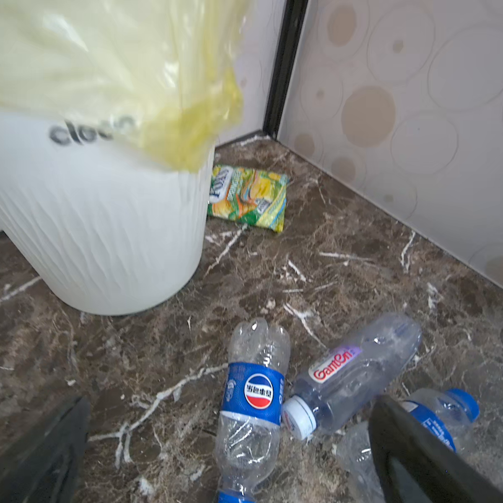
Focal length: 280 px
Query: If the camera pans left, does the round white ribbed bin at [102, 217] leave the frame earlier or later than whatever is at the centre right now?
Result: later
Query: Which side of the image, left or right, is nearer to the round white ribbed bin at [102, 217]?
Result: left
